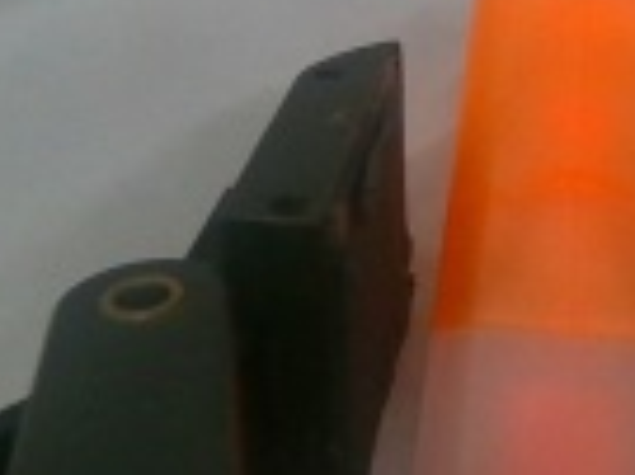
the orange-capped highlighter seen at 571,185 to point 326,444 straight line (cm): 3
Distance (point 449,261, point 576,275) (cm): 1
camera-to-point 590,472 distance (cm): 8
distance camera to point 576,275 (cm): 9
